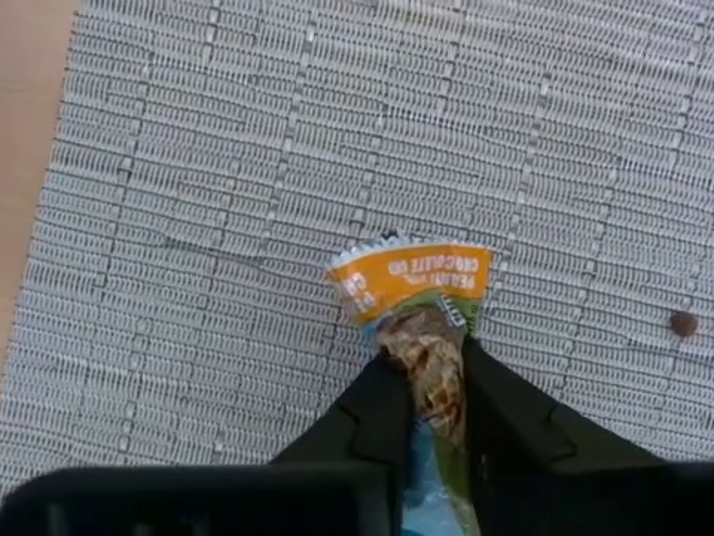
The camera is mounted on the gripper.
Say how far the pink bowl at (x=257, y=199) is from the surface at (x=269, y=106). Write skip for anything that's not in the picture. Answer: skip
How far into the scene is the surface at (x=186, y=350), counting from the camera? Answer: 5.0 inches
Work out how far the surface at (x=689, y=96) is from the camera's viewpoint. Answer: 4.5 inches
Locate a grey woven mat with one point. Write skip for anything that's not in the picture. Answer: (x=615, y=166)
